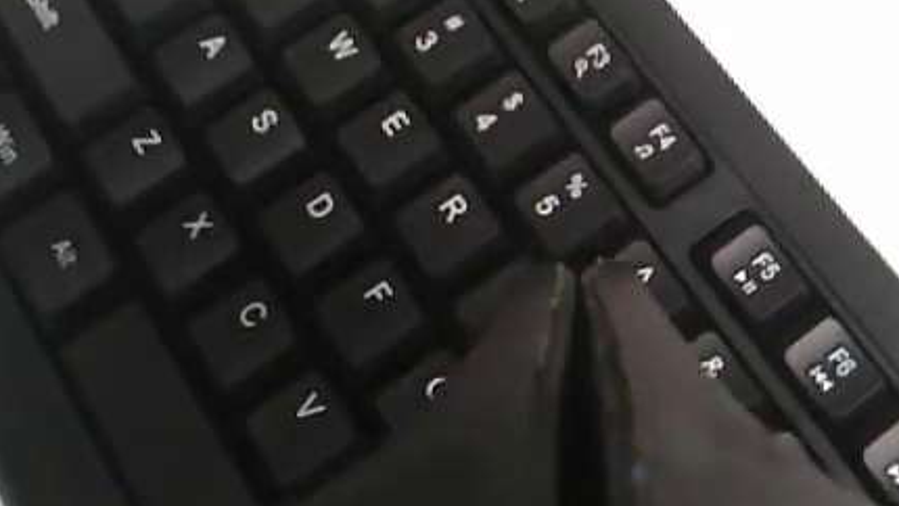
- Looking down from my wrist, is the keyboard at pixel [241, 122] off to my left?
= yes
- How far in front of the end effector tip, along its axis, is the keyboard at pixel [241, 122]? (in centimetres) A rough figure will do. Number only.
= 7
